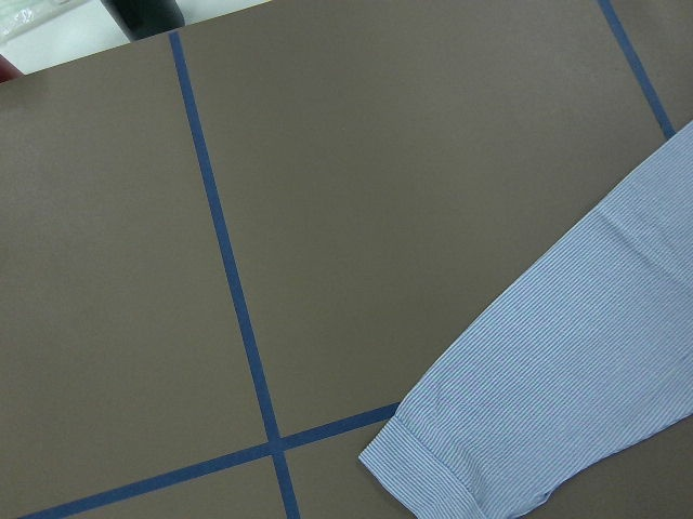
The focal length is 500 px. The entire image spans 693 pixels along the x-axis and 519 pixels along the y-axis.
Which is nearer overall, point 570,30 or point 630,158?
point 630,158

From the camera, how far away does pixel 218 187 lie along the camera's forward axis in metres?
0.45

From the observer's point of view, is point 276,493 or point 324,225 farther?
point 324,225

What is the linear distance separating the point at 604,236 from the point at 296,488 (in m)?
0.33

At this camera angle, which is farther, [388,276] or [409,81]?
[409,81]

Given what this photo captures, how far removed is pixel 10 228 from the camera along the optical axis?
455 millimetres

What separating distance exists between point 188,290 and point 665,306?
1.293 feet

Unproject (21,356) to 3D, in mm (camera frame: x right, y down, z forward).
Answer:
(-278, 80, 428)

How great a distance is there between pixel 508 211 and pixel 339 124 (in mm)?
169

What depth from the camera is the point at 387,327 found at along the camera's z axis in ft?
1.37

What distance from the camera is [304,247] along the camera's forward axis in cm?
43.6

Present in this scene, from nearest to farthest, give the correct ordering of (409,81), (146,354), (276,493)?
(276,493), (146,354), (409,81)

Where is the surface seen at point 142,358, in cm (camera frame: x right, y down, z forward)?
(-17.1, 8.1, 42.2)

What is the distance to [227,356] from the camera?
419 millimetres

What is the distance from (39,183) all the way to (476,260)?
402 millimetres

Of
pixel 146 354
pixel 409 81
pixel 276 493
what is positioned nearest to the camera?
pixel 276 493

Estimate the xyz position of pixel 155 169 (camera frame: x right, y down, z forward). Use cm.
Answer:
(-17.5, -8.5, 46.0)

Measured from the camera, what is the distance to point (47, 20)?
2.006 ft

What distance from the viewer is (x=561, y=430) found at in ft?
1.28

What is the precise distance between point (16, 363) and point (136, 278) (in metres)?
0.12

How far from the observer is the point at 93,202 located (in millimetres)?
456

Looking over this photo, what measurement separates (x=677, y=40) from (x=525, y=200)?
215 mm

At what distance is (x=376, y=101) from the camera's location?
0.46 m
